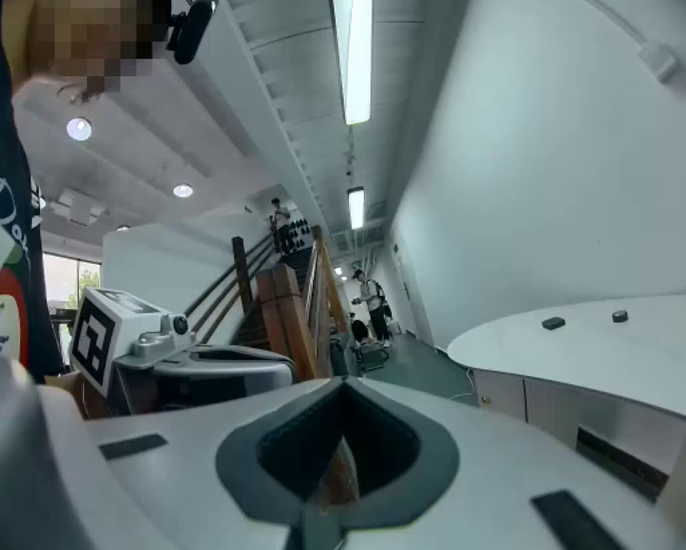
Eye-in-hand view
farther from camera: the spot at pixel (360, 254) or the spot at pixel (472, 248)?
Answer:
The spot at pixel (360, 254).
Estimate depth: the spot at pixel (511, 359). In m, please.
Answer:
0.45m.
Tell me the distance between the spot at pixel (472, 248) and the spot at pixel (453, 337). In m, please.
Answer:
1.23m.
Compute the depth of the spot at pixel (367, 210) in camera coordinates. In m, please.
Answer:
3.56m.
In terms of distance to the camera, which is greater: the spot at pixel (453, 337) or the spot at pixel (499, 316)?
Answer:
The spot at pixel (453, 337).
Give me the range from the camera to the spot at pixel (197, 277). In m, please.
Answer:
2.19m.
